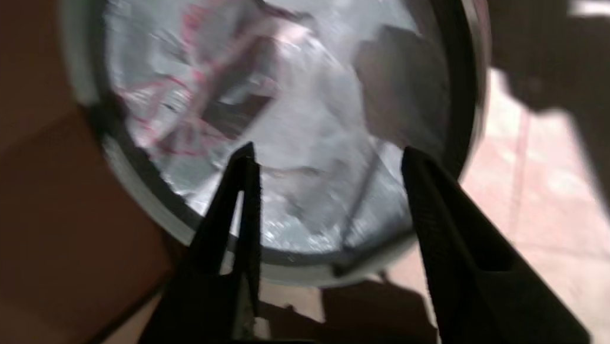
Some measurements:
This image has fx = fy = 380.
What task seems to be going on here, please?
The gripper seems to be reaching over a lined container, perhaps to drop something in or handle the liner.
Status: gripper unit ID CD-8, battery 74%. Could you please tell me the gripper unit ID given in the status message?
CD-8
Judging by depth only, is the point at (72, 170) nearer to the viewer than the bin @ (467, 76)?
no
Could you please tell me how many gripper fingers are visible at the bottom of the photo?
There are two gripper fingers visible.
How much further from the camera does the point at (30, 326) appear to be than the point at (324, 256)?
around 0.311 m
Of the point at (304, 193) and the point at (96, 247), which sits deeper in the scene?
the point at (96, 247)
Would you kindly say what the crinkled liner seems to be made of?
Thin, translucent plastic
